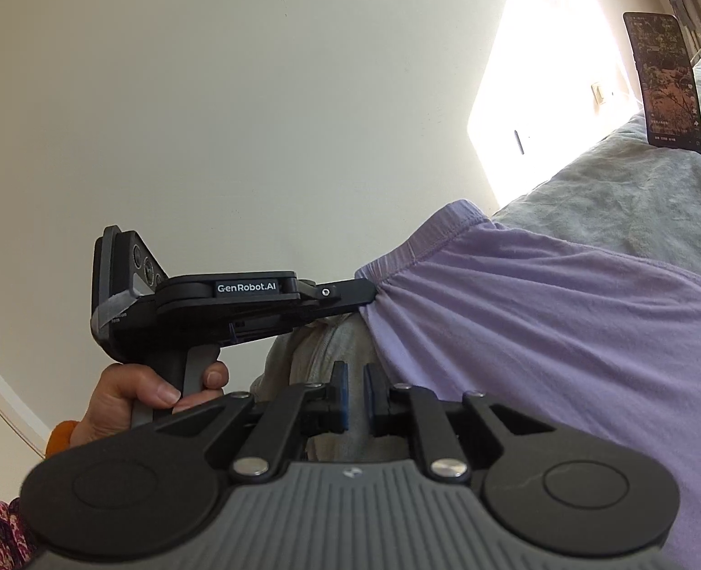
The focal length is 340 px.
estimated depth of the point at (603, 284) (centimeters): 14.3
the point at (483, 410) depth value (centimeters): 7.8
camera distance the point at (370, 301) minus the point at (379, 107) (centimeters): -56.2
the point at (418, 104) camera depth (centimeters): 82.1
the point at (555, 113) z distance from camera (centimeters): 91.9
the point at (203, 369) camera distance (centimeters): 21.1
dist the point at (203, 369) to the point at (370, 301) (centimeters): 12.7
